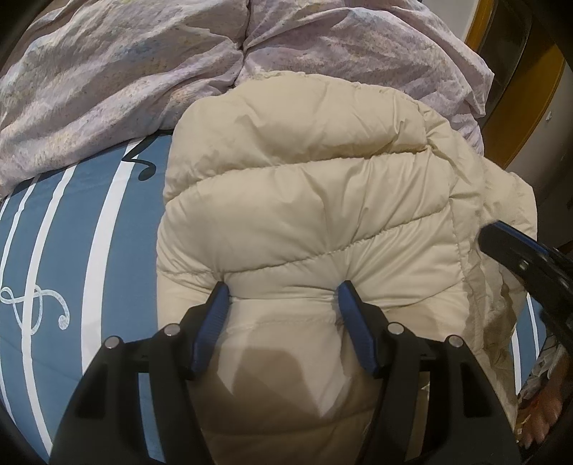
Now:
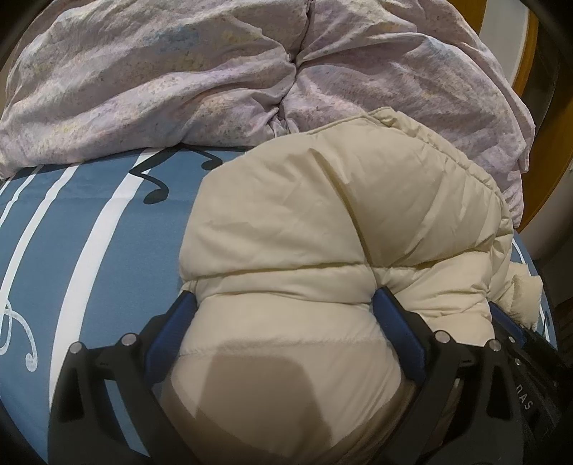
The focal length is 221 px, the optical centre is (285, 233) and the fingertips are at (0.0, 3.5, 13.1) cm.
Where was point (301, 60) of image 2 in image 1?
[246, 46]
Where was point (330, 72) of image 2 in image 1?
[270, 53]
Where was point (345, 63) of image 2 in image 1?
[282, 44]
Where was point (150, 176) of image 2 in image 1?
[139, 159]
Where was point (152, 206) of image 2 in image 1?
[146, 181]
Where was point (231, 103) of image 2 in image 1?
[194, 93]
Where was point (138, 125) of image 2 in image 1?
[122, 123]
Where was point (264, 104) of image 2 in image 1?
[220, 88]
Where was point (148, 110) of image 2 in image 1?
[129, 110]
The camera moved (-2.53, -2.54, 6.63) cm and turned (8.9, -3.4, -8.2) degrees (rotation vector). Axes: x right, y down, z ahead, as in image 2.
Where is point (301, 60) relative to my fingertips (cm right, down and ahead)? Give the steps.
Same point in image 1: (246, 46)
Lens distortion: too large to triangulate
Estimated depth ≈ 21.4 cm
Right of the camera ≈ 1.9 cm
Down from the camera ≈ -21.8 cm
From the fingertips = (right, down, depth) - fingertips = (1.9, -21.8, 21.4) - (0.0, 3.5, 13.1) = (1.9, -25.3, 8.3) cm
Would the fingertips close on that exact spot? no
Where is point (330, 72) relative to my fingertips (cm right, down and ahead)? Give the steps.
Same point in image 1: (270, 53)
Lens distortion: too large to triangulate
Estimated depth ≈ 20.4 cm
Right of the camera ≈ 5.2 cm
Down from the camera ≈ -18.8 cm
From the fingertips = (right, down, depth) - fingertips = (5.2, -18.8, 20.4) - (0.0, 3.5, 13.1) = (5.2, -22.3, 7.3) cm
Would the fingertips close on that exact spot? no
